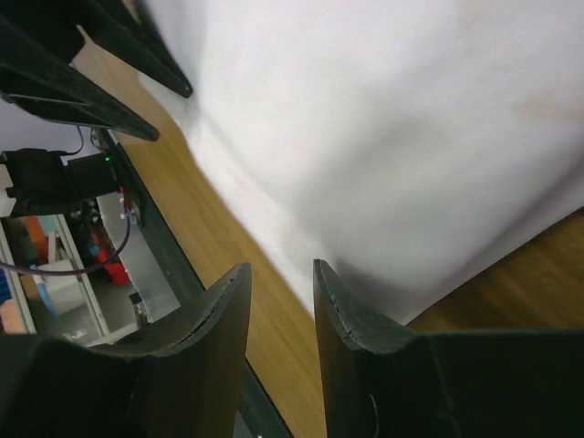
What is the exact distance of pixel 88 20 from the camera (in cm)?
20.6

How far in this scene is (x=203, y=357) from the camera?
72mm

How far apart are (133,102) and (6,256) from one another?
2468mm

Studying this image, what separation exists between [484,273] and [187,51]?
0.175 meters

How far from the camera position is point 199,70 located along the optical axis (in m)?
0.190

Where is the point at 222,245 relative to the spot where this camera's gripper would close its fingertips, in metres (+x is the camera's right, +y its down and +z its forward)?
(-0.055, 0.000, 0.155)

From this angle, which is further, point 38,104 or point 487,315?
point 38,104

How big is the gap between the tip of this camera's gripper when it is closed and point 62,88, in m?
0.147

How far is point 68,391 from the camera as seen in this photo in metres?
0.036

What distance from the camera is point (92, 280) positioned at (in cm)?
233.2

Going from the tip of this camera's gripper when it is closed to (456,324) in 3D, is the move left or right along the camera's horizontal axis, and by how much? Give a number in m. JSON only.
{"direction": "right", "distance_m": 0.065}

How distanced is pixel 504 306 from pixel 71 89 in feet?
0.710

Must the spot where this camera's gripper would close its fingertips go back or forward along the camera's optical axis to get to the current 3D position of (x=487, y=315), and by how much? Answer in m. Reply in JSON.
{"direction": "back", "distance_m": 0.029}

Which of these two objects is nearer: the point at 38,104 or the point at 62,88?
the point at 62,88

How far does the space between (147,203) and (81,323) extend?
204.9 centimetres

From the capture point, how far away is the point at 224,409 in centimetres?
9.0

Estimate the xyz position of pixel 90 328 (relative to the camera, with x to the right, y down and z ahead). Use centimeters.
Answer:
(-119.8, 63.3, 210.8)

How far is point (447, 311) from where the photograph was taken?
134 mm

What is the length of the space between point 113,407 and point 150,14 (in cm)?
22.0

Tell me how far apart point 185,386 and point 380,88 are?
90 millimetres

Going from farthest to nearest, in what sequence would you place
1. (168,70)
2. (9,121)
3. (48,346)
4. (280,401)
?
1. (9,121)
2. (280,401)
3. (168,70)
4. (48,346)

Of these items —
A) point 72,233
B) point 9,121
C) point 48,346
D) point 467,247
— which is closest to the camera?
point 48,346

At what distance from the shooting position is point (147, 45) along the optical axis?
0.200 m

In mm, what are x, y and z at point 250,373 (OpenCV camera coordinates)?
(-44, 155, 367)

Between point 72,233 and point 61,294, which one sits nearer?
point 61,294

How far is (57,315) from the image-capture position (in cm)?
211.9

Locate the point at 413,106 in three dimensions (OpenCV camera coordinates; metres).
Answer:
(0.033, -0.032, 0.100)
